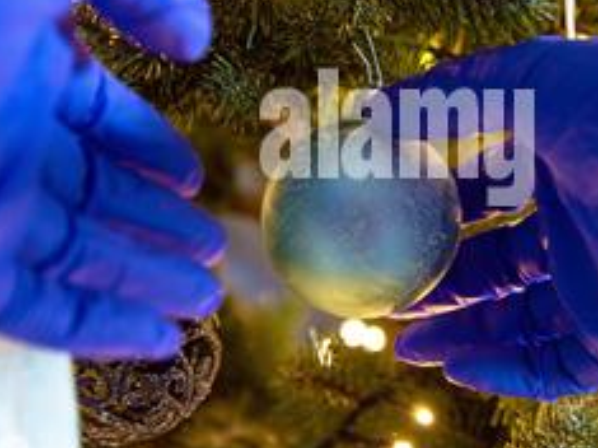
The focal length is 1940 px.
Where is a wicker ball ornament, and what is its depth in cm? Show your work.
Position in the image: (148, 390)
Edges: (85, 426), (220, 352)
Size in the image = √((220 - 85)² + (426 - 352)²) = 154 px
Physical size ≈ 5.4 cm
Distance = focal length × physical size / size in the image = 1940 × 5.4 / 154 = 68.0 cm
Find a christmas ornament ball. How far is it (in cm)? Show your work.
Position in the image: (365, 232)
Edges: (271, 253), (459, 210)
Size in the image = √((459 - 271)² + (253 - 210)²) = 193 px
Physical size ≈ 5.9 cm
Distance = focal length × physical size / size in the image = 1940 × 5.9 / 193 = 59.3 cm
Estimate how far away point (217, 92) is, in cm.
66.4
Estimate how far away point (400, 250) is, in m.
0.599
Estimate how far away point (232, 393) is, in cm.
95.6
